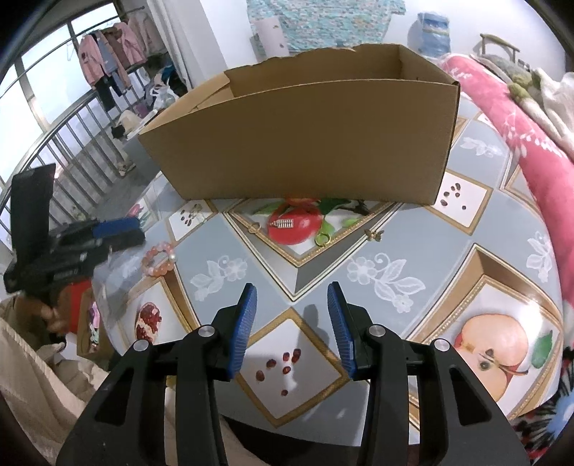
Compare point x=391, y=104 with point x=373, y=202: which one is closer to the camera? point x=391, y=104
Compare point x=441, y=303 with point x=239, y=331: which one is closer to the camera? point x=239, y=331
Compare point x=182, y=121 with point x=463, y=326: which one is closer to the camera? point x=463, y=326
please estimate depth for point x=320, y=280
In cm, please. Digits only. 15.9
